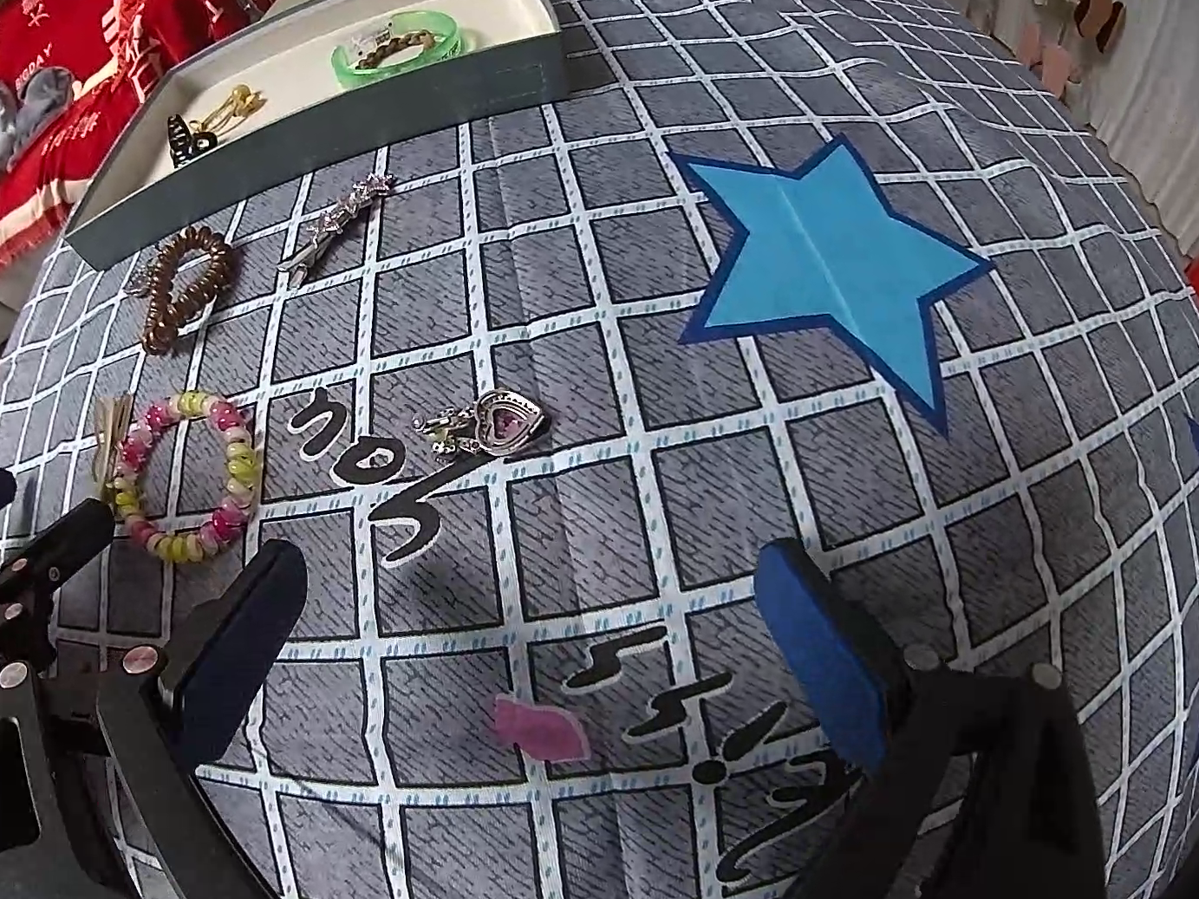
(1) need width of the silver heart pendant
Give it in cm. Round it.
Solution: 2 cm
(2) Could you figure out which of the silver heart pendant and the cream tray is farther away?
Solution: the cream tray
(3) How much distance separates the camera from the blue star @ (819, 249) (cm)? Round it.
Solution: 16 cm
